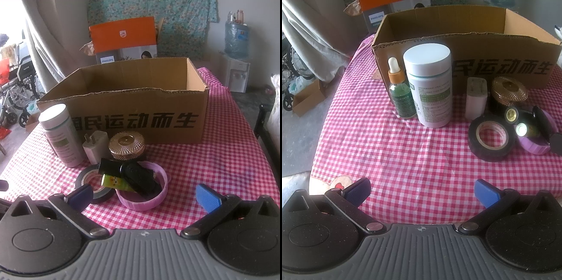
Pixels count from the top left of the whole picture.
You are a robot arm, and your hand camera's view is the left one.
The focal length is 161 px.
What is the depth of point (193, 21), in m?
1.17
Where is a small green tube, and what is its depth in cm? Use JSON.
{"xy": [114, 182], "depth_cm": 19.3}
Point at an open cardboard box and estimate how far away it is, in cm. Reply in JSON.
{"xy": [135, 120], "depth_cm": 25.6}
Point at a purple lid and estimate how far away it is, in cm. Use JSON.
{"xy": [146, 200], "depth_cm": 20.0}
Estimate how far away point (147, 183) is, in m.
0.20
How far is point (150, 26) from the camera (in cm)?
80.4
